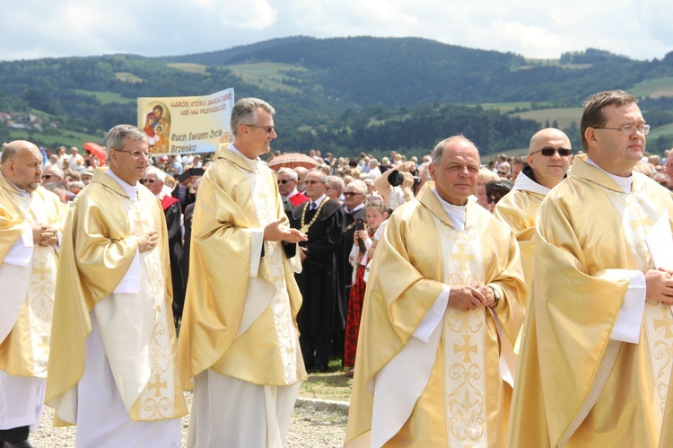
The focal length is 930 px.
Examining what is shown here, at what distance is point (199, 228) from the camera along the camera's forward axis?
6512mm

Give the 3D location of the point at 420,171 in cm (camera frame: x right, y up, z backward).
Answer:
(80, 50, -886)

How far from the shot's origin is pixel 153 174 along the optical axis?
10516 millimetres

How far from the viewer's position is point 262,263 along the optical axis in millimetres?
6418

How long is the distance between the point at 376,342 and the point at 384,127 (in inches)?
2727

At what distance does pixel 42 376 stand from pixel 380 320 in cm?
320

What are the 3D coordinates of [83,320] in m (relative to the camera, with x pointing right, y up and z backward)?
(-1.66, -0.64, -6.10)

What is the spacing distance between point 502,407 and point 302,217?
552 centimetres

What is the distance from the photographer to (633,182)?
4.65 metres

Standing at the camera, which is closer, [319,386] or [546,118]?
[319,386]

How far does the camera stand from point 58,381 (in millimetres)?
6188

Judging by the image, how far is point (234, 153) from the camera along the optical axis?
668 centimetres

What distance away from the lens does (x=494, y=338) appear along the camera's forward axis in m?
5.25

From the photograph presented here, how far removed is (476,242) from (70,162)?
21.0 meters

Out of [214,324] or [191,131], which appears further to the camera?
[191,131]

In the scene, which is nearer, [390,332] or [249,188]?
[390,332]

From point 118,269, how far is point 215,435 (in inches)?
52.6

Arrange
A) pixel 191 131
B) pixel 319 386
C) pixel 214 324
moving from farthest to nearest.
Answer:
pixel 191 131 → pixel 319 386 → pixel 214 324

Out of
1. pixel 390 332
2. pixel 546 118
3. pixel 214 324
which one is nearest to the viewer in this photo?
pixel 390 332

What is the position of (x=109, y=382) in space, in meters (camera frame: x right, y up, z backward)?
(-1.53, -1.07, -6.25)

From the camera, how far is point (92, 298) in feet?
20.3

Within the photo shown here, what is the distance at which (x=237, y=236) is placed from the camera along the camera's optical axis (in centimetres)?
637

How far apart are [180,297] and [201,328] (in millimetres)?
5733
